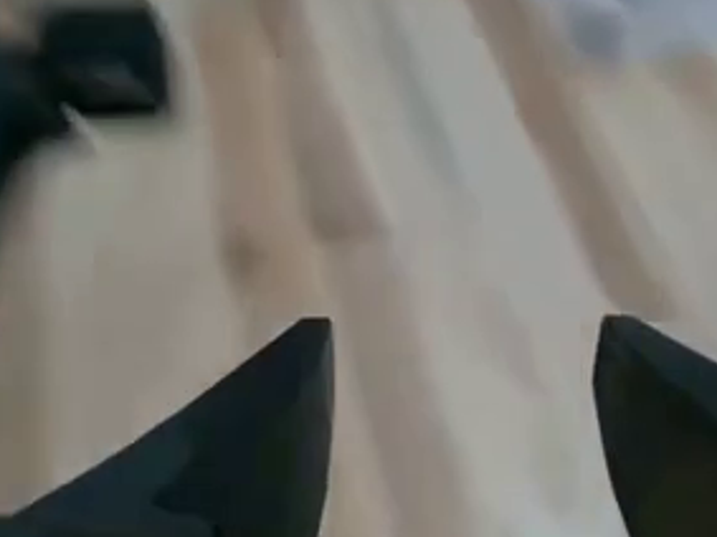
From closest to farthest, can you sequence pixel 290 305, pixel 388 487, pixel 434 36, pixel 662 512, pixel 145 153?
pixel 662 512 → pixel 388 487 → pixel 290 305 → pixel 145 153 → pixel 434 36

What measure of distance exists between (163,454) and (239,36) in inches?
16.58

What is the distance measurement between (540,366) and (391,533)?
3.89 inches

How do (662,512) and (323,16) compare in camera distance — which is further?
(323,16)

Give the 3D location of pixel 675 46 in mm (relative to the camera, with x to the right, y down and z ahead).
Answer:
(185, -129, 459)

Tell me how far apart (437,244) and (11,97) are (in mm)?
210

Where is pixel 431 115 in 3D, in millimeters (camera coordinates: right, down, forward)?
(40, -83, 434)

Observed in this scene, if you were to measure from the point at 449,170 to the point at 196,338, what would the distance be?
0.15m

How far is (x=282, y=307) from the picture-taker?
0.38 metres

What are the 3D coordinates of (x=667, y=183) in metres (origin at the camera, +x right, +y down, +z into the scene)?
(0.160, -0.044, 0.414)

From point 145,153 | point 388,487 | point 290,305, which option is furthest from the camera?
point 145,153

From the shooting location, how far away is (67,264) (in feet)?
1.28

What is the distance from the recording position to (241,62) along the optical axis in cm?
45.1

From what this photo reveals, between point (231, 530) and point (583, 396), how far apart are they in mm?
319

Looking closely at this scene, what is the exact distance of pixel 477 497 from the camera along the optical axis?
0.34m

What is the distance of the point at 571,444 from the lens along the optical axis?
0.35 metres

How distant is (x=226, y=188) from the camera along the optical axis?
1.353ft

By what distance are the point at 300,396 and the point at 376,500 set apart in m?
0.27

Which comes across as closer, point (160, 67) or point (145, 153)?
point (160, 67)

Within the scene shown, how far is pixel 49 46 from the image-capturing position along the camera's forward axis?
0.871 feet

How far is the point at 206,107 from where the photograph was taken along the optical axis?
437 millimetres

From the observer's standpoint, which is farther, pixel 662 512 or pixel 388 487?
pixel 388 487

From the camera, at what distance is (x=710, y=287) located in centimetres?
38.6
